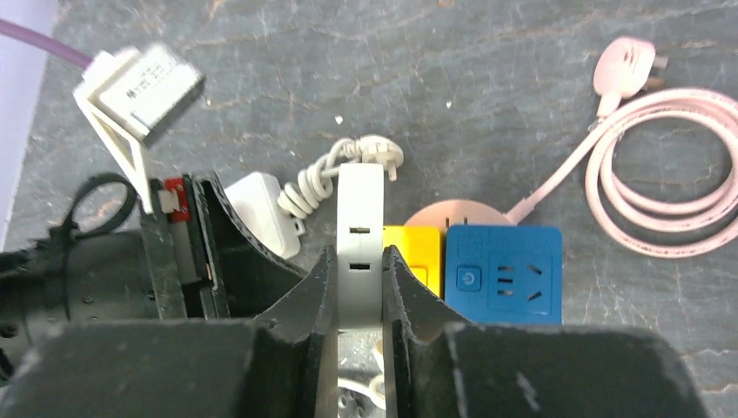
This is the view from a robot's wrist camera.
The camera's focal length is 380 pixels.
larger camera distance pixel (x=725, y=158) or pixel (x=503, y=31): Pixel (x=503, y=31).
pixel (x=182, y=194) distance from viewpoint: 16.8 cm.
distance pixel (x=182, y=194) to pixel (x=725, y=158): 32.0 cm.
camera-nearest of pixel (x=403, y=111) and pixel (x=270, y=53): Pixel (x=403, y=111).
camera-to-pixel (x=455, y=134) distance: 30.1 cm.
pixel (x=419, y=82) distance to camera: 31.6 cm.
